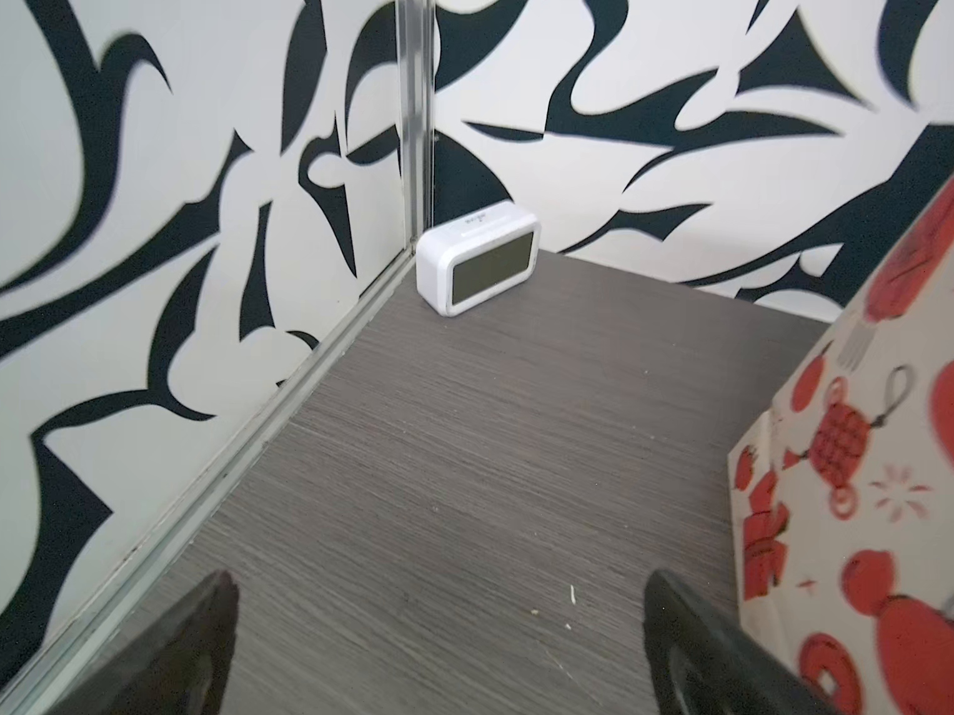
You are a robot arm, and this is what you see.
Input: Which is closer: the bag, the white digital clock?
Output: bag
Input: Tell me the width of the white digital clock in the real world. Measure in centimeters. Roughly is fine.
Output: 9
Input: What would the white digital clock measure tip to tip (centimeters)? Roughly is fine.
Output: 14
